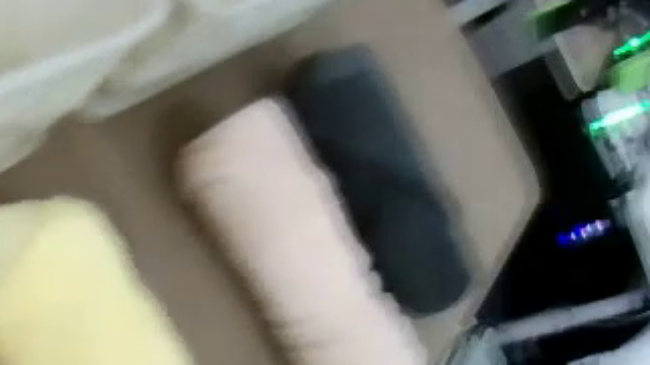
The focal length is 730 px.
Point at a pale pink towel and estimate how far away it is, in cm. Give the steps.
Location: (253, 178)
Opposite edges: (254, 295), (352, 234)
Apparent span = √((352 − 254)² + (295 − 234)²) = 115 px
True span ≈ 7.3 cm
Depth = focal length × true span ÷ apparent span = 730 × 7.3 ÷ 115 = 46.3 cm
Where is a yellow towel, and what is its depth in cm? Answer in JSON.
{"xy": [45, 289], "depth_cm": 31.1}
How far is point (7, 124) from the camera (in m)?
0.288
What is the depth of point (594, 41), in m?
1.752
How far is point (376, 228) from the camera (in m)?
0.527
